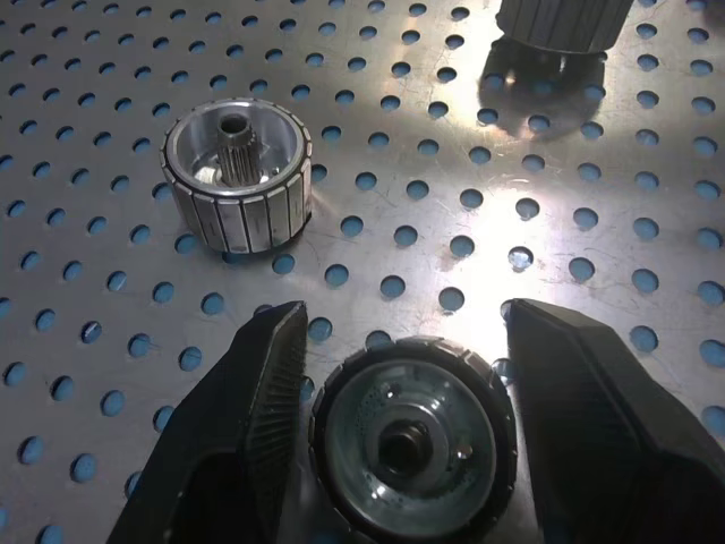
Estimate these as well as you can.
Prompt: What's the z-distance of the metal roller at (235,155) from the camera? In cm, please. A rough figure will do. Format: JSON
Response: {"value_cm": 11}

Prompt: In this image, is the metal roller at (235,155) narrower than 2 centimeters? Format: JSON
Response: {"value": false}

